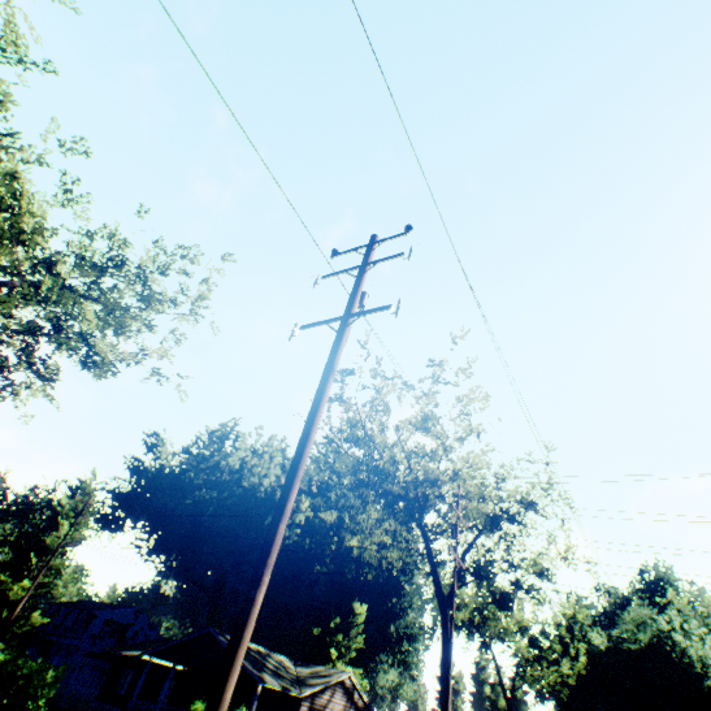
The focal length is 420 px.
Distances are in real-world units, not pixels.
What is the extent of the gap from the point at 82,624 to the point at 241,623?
6515cm

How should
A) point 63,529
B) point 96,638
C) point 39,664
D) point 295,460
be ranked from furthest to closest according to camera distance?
point 96,638
point 63,529
point 39,664
point 295,460

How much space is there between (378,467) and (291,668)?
16.8m

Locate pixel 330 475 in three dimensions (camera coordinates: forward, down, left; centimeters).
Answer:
(6119, 1805, 354)

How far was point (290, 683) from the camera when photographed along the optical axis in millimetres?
27649

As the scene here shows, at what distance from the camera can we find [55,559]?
4049 centimetres

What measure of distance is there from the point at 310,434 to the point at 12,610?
1897 inches

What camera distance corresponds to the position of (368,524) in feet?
190

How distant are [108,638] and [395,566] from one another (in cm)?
3758

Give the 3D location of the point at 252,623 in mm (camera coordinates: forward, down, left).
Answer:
(4647, 3047, 1150)

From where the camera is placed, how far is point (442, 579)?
43.2 m

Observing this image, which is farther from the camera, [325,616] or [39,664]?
[325,616]

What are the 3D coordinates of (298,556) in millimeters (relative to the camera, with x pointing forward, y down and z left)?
(48111, 23790, 6586)

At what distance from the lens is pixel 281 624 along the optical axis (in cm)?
5236

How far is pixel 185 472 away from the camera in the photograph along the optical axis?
59839mm

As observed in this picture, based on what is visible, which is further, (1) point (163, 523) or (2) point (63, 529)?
(1) point (163, 523)

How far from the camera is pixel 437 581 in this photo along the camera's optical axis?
29.3 m

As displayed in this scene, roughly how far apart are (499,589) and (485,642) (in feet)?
49.6

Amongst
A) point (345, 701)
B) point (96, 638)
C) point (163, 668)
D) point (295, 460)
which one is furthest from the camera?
point (96, 638)

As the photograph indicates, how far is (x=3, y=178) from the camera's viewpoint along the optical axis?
15.4 m

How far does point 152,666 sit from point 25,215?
120 feet

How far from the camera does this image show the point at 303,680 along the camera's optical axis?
2951 centimetres

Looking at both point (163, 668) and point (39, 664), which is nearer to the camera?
point (39, 664)
